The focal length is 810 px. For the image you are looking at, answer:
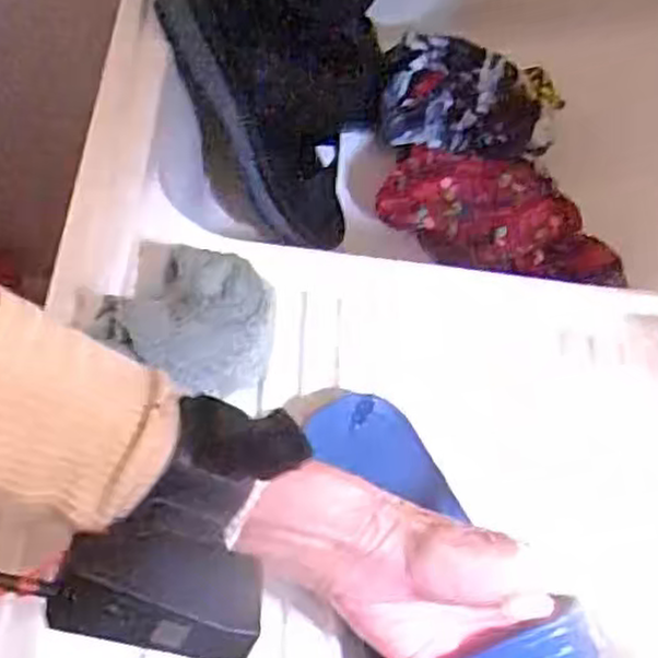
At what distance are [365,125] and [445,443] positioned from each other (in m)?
0.349

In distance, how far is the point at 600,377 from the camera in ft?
1.750

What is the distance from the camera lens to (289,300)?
1.638 ft

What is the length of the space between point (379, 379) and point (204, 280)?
13.6 cm

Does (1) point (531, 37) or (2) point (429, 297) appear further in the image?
(1) point (531, 37)

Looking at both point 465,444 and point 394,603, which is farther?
point 465,444

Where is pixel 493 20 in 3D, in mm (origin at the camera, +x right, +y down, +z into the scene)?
(167, -313, 801)

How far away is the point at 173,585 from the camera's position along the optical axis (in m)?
0.286

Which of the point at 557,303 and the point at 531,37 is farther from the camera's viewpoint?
the point at 531,37

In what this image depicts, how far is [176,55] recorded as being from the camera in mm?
580

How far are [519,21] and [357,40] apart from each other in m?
0.210

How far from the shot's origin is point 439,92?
691 millimetres

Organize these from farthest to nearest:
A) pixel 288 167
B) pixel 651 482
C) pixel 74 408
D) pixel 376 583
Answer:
pixel 288 167
pixel 651 482
pixel 376 583
pixel 74 408

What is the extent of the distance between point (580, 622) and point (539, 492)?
0.448 ft

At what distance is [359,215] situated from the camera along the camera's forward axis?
76.2 cm

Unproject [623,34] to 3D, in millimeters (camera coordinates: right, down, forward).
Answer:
(298, -297, 794)

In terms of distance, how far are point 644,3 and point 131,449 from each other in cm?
71.1

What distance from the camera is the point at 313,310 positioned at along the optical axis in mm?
501

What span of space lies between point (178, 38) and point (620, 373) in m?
0.386

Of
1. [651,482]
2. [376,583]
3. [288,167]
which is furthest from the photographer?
[288,167]

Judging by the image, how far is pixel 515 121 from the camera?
0.706m

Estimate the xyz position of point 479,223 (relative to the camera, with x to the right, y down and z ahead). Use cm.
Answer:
(12.5, -8.8, 66.5)

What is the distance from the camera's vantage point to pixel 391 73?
0.711 m
